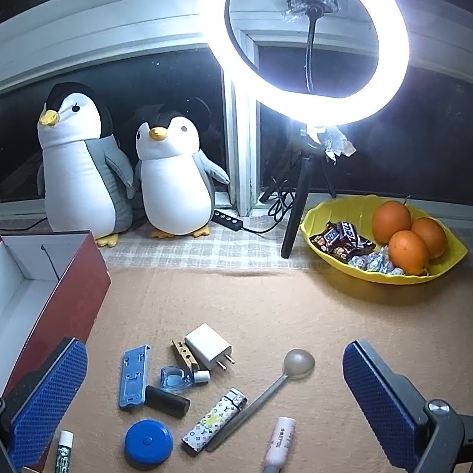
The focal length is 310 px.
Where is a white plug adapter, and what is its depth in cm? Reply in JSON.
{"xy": [202, 340], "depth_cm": 34.6}
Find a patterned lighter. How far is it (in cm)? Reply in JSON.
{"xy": [230, 405], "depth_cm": 29.3}
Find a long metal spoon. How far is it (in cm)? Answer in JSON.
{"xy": [298, 363], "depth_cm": 32.9}
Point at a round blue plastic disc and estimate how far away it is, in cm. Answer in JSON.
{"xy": [147, 441], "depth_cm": 26.1}
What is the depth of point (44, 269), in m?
0.449
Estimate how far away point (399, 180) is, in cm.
54.1
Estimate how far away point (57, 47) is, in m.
0.382
